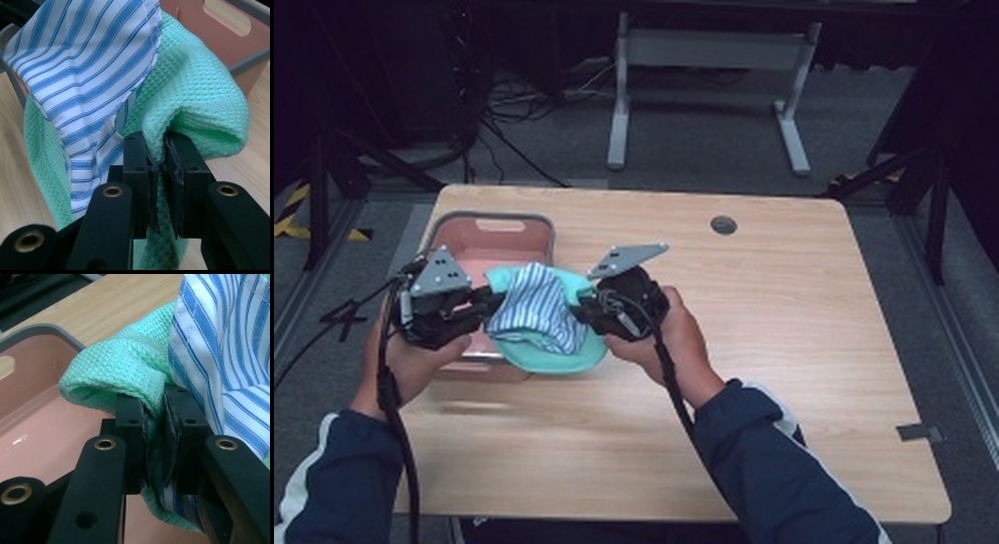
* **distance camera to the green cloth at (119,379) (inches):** 3.8
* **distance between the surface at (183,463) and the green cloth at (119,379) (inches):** 1.5
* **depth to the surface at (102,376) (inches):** 3.8
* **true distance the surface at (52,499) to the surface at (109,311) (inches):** 15.9
